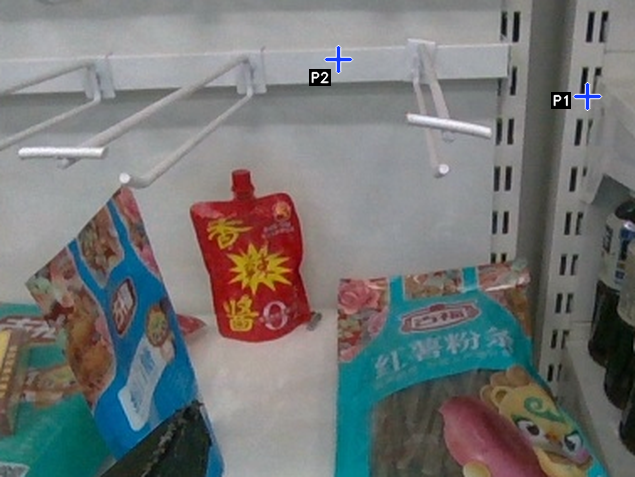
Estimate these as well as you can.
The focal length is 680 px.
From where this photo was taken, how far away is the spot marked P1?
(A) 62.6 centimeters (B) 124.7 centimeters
A
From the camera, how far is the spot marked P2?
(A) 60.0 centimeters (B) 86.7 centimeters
A
